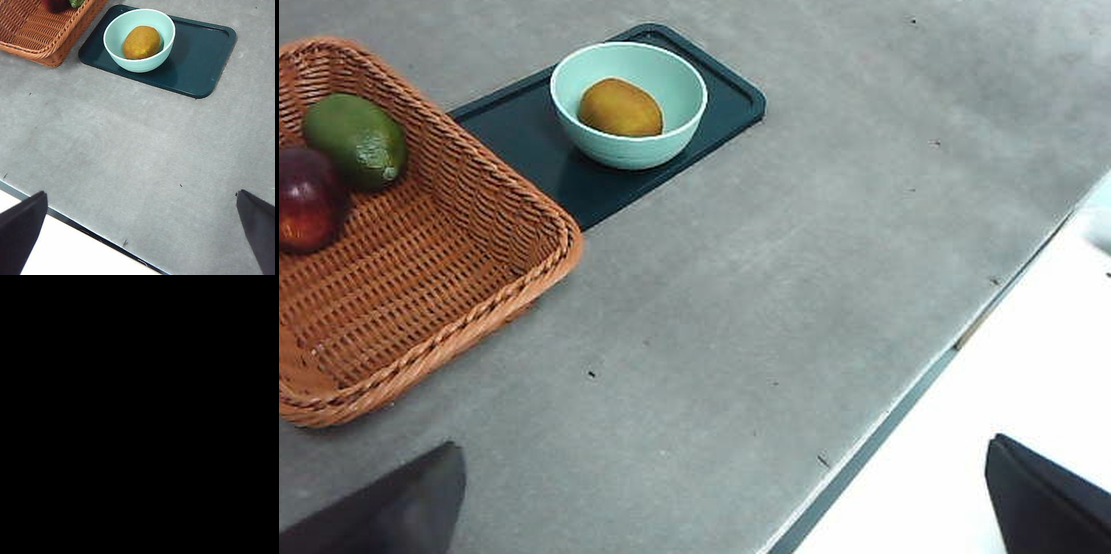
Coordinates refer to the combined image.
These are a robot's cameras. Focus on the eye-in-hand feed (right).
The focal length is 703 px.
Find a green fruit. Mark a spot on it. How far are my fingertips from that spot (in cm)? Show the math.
Where the fingertips would meet: pixel (734, 456), depth: about 12.3 cm
Green fruit: pixel (358, 140), depth: about 47.3 cm
Forward = object depth - fingertip depth = 47.3 - 12.3 = 35.0 cm
Right of the fingertips: about -24.7 cm
Down from the fingertips: about -12.8 cm
Distance = sqrt(forward^2 + right^2 + down^2) = sqrt(35.0^2 + (-24.7)^2 + (-12.8)^2) = 44.7 cm
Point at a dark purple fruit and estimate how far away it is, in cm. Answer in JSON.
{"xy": [293, 199], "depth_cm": 43.4}
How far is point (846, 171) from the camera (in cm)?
61.1
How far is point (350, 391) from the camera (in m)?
0.36
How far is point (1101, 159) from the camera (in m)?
0.67
